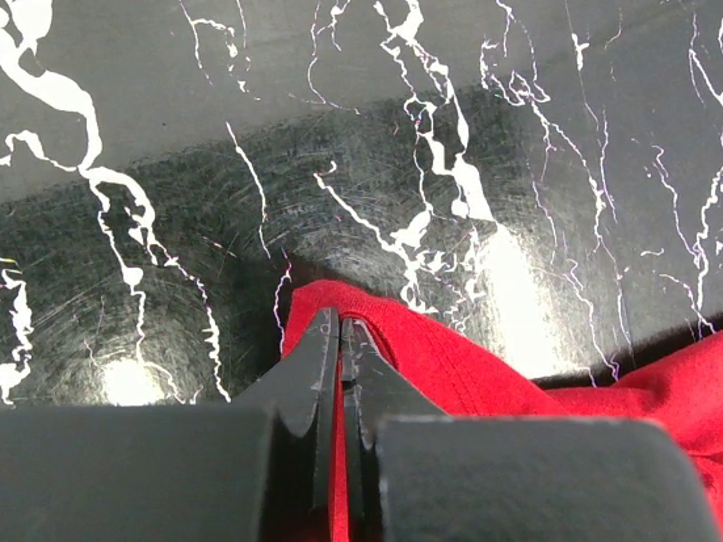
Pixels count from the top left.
[INFO] the red cloth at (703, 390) offset left or right of the fingertips: 167 mm to the right
[INFO] the red cloth approach-axis distance ahead of gripper: 26 mm
